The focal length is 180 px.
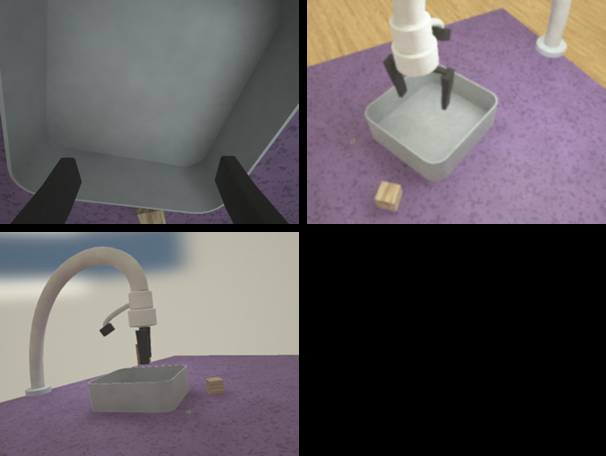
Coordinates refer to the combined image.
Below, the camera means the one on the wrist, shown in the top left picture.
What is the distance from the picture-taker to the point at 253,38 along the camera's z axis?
0.18 meters

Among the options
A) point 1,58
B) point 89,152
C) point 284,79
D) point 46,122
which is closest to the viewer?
point 1,58

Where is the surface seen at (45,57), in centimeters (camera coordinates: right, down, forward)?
(-10.1, -5.3, 17.8)

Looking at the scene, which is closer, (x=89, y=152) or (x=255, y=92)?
(x=255, y=92)

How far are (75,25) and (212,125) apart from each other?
190 mm

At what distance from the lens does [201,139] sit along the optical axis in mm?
243

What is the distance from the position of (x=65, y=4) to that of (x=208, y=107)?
180 millimetres

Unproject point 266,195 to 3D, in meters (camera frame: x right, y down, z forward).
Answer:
(0.204, 0.145, 0.316)

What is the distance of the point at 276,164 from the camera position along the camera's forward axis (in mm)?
280

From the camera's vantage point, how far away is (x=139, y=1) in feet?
0.53

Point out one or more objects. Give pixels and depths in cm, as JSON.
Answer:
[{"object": "cube", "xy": [151, 216], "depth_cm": 26.3}, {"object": "bin", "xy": [145, 93], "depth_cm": 20.5}]

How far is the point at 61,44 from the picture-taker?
0.17 metres

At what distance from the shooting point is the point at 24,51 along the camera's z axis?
0.14 m

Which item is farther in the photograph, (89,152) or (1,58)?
(89,152)

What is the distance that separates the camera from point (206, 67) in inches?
7.68

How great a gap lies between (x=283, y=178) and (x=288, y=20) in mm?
249

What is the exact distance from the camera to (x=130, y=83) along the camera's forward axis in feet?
0.65

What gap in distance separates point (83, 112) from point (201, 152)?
0.544 ft
